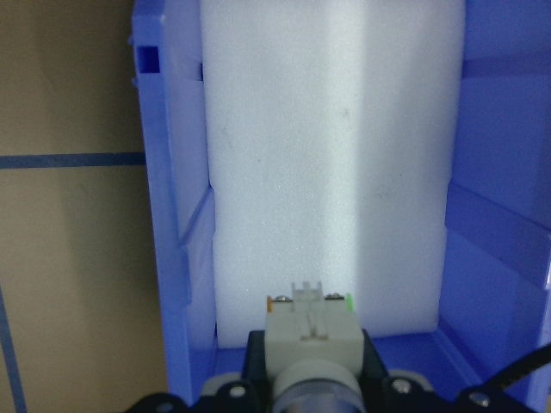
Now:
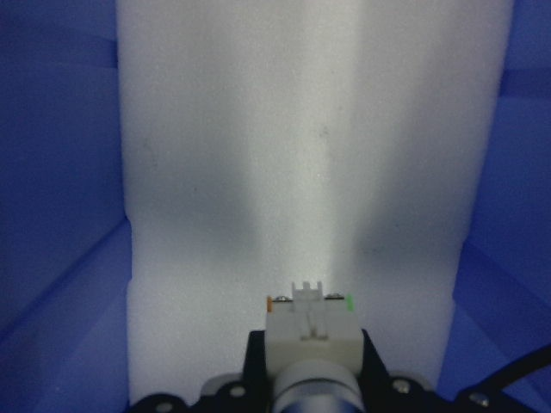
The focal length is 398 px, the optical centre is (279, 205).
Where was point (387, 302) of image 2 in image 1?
[399, 232]
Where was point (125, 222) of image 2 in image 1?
[210, 190]
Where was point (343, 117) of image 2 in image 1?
[358, 101]
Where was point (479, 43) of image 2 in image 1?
[445, 44]
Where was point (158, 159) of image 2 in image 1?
[232, 141]
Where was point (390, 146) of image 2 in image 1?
[391, 119]
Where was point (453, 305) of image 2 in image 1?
[445, 231]
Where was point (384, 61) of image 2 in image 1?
[382, 61]
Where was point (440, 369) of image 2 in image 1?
[441, 281]
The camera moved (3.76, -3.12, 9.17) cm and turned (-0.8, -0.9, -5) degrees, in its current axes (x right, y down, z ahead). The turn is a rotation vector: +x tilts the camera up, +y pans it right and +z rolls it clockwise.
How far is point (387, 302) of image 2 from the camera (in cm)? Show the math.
Match in image 1: (399, 232)
Lens distortion: small
With the camera's turn undone = (399, 232) rotated by (0.8, 0.9, 5) degrees = (403, 237)
Parallax in y = 237 - 302 = -65 px
Pixels from centre = 237 - 205 = 32 px
Depth = (focal length · move down - pixels from centre · move ahead) / parallax = (398 · (-3.12) - 32 · 9.17) / (-65) = (-1241.76 - 293.44) / (-65) = -1535.2 / (-65) = 23.6 cm
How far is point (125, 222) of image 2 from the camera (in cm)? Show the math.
Match in image 1: (210, 190)
Lens distortion: small
With the camera's turn undone = (210, 190) rotated by (0.8, 0.9, 5) degrees = (218, 179)
Parallax in x = 218 - 125 = 93 px
Pixels from centre = 218 - 279 = -61 px
Depth = (focal length · move right - pixels from centre · move ahead) / parallax = (398 · 3.76 - (-61) · 9.17) / 93 = (1496.48 - (-559.37)) / 93 = 2055.85 / 93 = 22.1 cm
